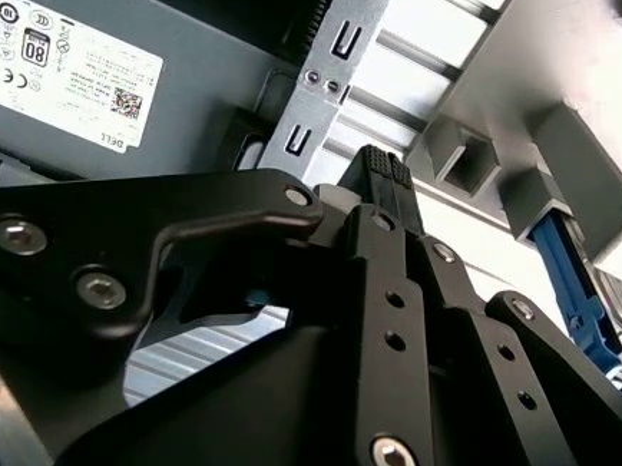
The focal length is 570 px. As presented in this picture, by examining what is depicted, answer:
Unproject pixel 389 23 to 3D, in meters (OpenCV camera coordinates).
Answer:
(0.047, -0.125, 0.335)

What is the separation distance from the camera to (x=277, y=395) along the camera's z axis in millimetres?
76

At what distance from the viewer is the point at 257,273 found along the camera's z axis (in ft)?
0.369

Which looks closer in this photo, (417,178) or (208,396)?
(208,396)

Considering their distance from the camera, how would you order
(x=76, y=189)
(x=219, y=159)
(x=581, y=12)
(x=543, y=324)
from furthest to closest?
(x=581, y=12), (x=219, y=159), (x=543, y=324), (x=76, y=189)

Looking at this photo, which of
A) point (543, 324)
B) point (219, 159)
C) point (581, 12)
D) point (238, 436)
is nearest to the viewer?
point (238, 436)

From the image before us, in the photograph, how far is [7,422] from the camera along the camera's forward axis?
0.068 meters

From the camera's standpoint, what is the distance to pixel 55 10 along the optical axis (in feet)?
0.629

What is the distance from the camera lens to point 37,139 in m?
0.220

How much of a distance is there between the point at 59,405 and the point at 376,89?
12.57 inches

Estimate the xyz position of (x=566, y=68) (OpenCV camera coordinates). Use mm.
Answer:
(156, -100, 334)

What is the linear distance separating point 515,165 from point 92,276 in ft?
1.130

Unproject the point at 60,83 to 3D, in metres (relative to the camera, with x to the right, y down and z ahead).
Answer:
(-0.089, -0.054, 0.206)

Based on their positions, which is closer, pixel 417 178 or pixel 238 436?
pixel 238 436

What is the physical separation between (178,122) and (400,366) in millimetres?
156

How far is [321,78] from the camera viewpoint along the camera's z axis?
0.593ft

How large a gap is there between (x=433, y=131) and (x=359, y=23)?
207 mm

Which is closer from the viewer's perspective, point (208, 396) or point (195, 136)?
point (208, 396)

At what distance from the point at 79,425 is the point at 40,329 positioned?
0.040 ft

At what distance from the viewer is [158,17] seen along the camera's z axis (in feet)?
0.623

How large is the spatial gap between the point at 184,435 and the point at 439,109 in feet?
1.067

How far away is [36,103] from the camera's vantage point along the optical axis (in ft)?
0.695

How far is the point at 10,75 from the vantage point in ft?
0.677
